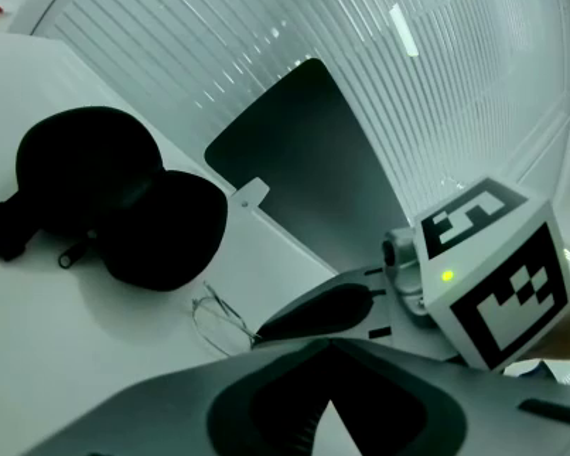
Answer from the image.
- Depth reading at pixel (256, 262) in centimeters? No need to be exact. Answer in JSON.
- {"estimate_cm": 27}
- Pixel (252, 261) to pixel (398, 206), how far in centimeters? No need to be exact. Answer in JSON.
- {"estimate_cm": 38}
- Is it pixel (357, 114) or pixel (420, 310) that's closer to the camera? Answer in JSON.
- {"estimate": "pixel (420, 310)"}
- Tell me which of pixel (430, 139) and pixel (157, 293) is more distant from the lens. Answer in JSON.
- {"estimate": "pixel (430, 139)"}
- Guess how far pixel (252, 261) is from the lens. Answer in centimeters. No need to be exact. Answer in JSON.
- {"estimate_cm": 26}
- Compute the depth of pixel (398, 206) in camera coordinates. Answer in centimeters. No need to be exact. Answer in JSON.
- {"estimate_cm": 47}
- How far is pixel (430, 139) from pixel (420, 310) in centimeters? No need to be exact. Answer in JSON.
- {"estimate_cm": 53}
